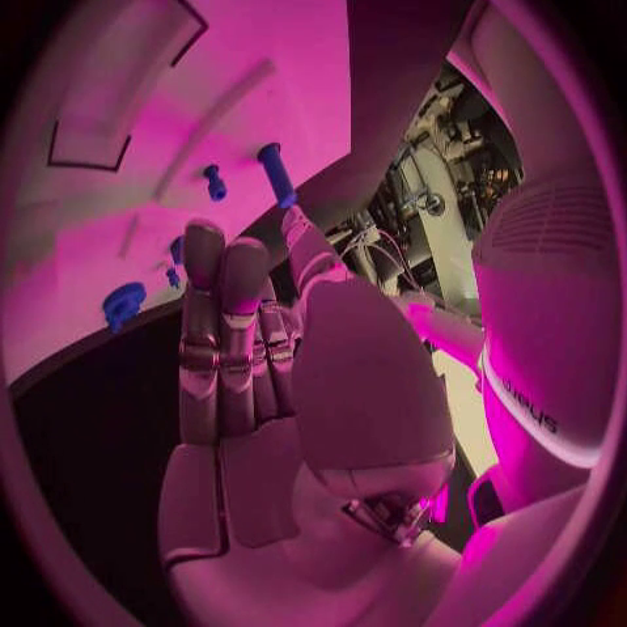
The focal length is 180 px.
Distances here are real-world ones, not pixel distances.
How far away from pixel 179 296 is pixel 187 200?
0.26 m

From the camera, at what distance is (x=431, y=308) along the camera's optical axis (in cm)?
44.2

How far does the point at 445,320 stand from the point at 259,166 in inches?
20.06

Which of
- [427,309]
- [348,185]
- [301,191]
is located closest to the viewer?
[301,191]

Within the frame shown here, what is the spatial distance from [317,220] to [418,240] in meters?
1.36

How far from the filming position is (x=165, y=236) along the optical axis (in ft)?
0.42

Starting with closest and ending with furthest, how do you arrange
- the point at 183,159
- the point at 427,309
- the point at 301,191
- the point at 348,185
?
the point at 183,159
the point at 301,191
the point at 348,185
the point at 427,309

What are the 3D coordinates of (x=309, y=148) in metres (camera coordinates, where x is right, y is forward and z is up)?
(-0.003, 0.153, 0.138)

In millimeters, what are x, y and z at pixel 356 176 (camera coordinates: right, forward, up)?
(83, 291, 209)

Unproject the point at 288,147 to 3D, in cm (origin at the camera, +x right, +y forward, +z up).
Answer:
(-2.2, 13.4, 12.3)

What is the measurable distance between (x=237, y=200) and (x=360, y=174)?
0.25m

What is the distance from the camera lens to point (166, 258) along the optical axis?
0.521 ft

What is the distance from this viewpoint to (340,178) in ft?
0.90

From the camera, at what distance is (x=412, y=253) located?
1.40 metres

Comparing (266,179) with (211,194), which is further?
(266,179)

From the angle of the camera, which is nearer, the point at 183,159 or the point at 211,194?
the point at 183,159

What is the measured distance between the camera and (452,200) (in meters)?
1.99

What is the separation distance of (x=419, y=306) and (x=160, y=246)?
1.859ft

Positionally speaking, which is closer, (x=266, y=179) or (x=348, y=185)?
(x=266, y=179)

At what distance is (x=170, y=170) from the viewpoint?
0.08 m

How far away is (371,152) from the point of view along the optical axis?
0.22 meters

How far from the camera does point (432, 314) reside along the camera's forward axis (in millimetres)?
434

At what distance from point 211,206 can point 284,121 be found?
93 millimetres
